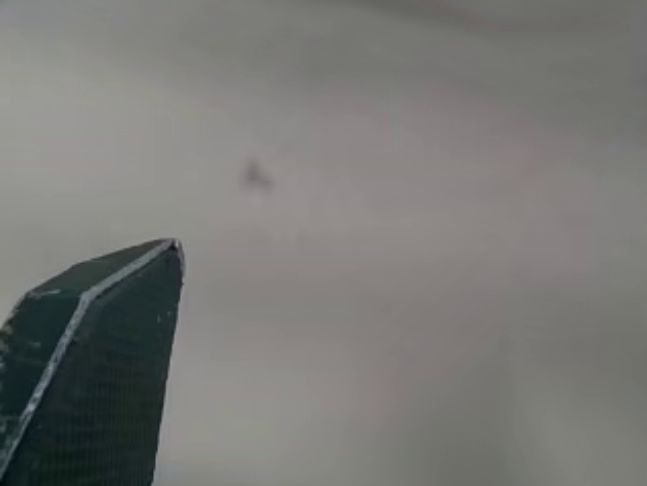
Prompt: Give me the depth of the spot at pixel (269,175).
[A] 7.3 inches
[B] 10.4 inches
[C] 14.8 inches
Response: [A] 7.3 inches

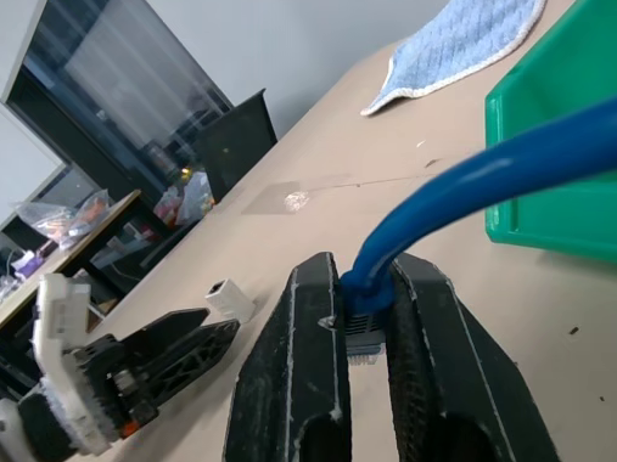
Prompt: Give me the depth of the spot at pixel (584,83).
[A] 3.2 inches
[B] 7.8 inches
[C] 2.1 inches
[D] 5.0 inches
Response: [B] 7.8 inches

